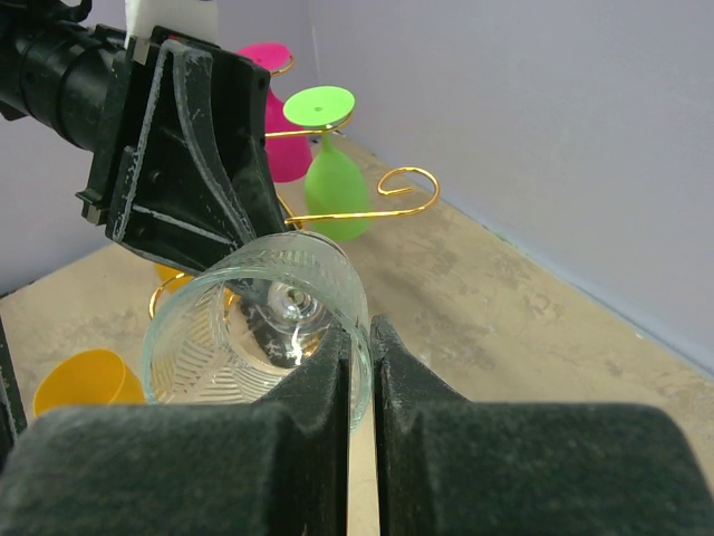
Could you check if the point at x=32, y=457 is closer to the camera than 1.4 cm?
No.
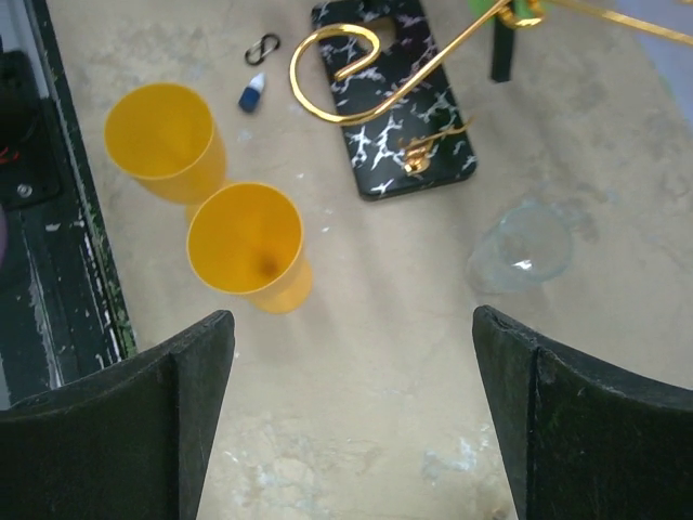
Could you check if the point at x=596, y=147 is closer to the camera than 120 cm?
Yes.
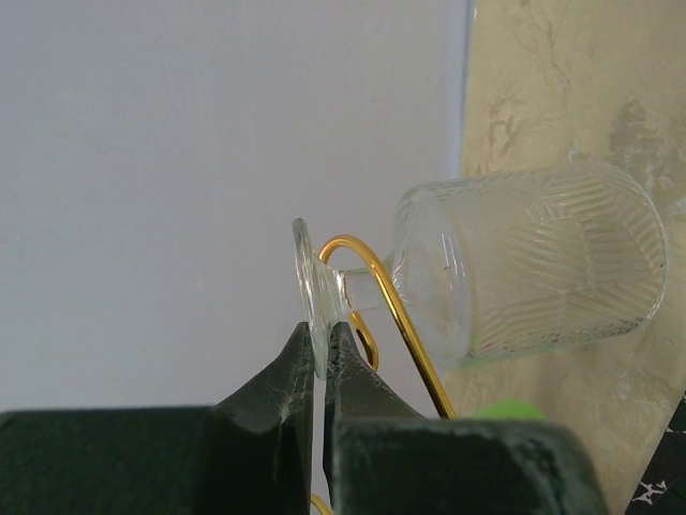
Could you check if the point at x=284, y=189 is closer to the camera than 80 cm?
Yes.
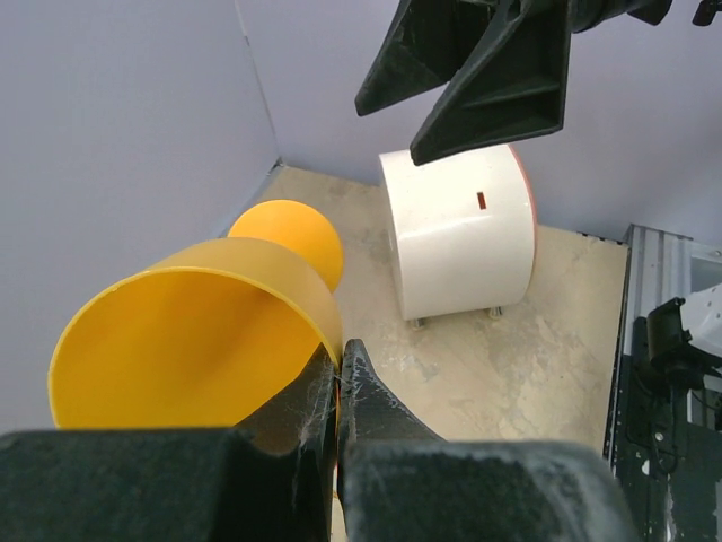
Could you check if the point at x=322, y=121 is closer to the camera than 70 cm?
No.
